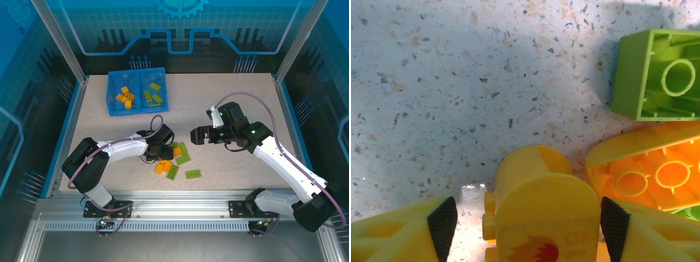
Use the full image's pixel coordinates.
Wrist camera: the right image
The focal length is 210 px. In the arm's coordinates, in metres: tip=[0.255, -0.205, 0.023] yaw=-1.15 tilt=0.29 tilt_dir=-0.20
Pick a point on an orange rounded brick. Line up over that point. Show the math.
Orange rounded brick: at (539, 207)
Going straight down, the gripper lands at: (528, 208)
Error right in the image ≈ 0.001 m
Error up in the image ≈ 0.013 m
Image right, in the arm's axes = (cos(yaw), sin(yaw)) = (cos(-1.15), sin(-1.15)) = (0.408, -0.913)
Image up, in the arm's axes = (-sin(yaw), cos(yaw)) = (0.913, 0.408)
Move = error right · image right + error up · image up = 0.001 · (0.408, -0.913) + 0.013 · (0.913, 0.408) = (0.012, 0.004) m
Goal = tip + move = (0.255, -0.205) + (0.012, 0.004) = (0.267, -0.201) m
Length of the move = √(0.012² + 0.004²) = 0.013 m
Already lined up (within 0.02 m)? 0.013 < 0.02, so yes
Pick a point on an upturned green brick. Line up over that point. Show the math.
Upturned green brick: at (656, 76)
Going straight down, the gripper lands at: (528, 208)
Error right in the image ≈ 0.047 m
Error up in the image ≈ 0.056 m
Image right, in the arm's axes = (cos(yaw), sin(yaw)) = (cos(-1.15), sin(-1.15)) = (0.408, -0.913)
Image up, in the arm's axes = (-sin(yaw), cos(yaw)) = (0.913, 0.408)
Move = error right · image right + error up · image up = 0.047 · (0.408, -0.913) + 0.056 · (0.913, 0.408) = (0.070, -0.020) m
Goal = tip + move = (0.255, -0.205) + (0.070, -0.020) = (0.325, -0.225) m
Length of the move = √(0.070² + (-0.020)²) = 0.073 m
Already lined up (within 0.02 m)? 0.073 ≥ 0.02, so no
